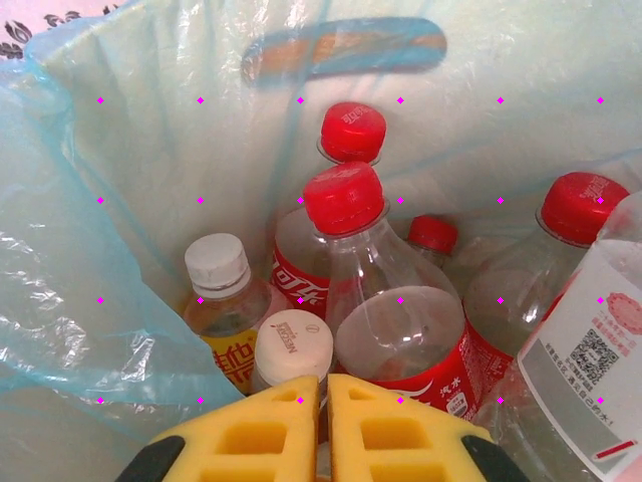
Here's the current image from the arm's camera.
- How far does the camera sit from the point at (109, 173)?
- approximately 14.0 cm
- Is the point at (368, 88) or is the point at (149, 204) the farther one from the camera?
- the point at (368, 88)
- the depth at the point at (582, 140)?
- approximately 15.9 cm
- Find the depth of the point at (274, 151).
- approximately 19.6 cm
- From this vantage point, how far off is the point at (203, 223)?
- approximately 18.5 cm
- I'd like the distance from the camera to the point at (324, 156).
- approximately 19.4 cm
